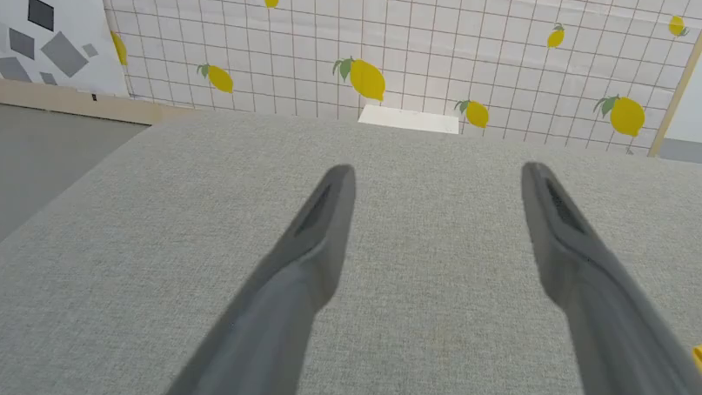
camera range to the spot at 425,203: 33.7 centimeters
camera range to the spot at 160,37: 98.0 centimeters
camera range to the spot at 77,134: 112.3 centimeters
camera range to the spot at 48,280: 29.7 centimeters
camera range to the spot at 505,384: 22.0 centimeters
